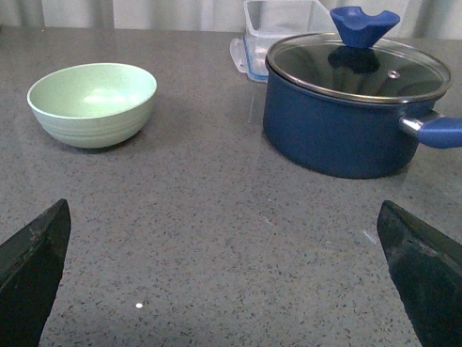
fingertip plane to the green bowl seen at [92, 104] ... 33 centimeters.
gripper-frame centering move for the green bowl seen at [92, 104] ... 12 centimeters to the left; 13 centimeters down.
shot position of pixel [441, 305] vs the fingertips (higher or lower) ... Lower.
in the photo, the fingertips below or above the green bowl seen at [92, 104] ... Below.
